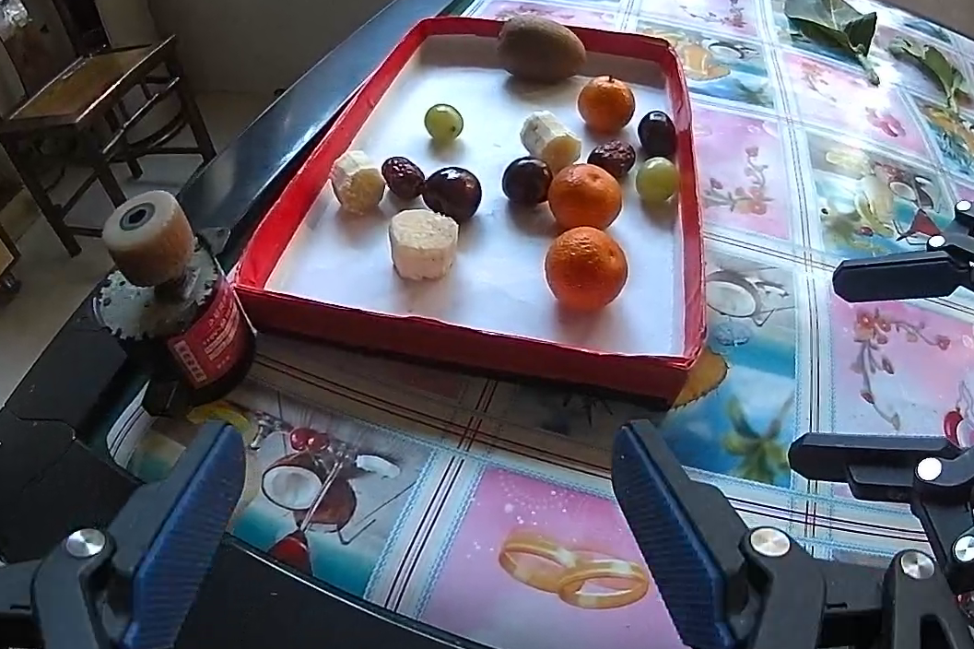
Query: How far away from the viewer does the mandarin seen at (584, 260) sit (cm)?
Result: Around 22.7 centimetres
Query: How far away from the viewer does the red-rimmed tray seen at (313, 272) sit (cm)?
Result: Around 27.9 centimetres
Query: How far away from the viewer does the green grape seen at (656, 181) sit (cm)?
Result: Around 28.2 centimetres
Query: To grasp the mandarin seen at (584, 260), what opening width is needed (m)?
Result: Around 0.035 metres
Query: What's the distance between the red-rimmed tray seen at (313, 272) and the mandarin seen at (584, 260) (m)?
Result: Around 0.132 metres
